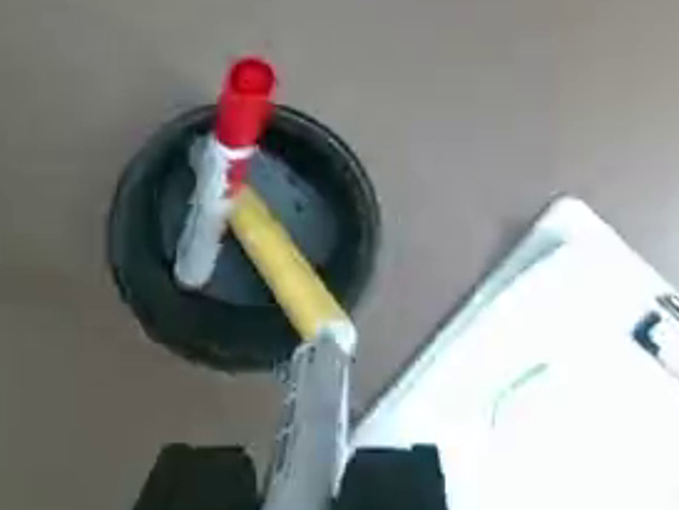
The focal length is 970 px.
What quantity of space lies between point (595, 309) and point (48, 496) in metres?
0.250

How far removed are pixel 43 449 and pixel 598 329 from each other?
0.246 metres

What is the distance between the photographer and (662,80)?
42.5 centimetres

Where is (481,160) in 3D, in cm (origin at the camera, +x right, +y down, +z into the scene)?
(6.2, -4.2, 42.1)

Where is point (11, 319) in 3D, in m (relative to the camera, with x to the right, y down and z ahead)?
(-0.138, 0.027, 0.409)

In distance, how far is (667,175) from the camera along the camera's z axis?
430 mm

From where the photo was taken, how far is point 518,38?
41.8 centimetres

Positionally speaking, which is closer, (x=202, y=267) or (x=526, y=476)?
(x=202, y=267)

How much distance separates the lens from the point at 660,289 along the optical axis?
431 mm

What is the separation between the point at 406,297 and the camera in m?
0.424

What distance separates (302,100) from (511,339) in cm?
13.9

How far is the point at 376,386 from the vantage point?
42.6 centimetres

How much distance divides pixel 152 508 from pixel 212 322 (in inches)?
9.79

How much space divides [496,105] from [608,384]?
134mm

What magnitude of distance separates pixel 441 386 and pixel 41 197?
0.190 m

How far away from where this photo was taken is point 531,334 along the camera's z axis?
0.427 meters

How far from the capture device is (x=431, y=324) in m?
0.426

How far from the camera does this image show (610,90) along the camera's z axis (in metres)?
0.424

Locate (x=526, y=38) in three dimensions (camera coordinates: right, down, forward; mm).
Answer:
(82, -96, 418)

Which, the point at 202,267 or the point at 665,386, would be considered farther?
the point at 665,386
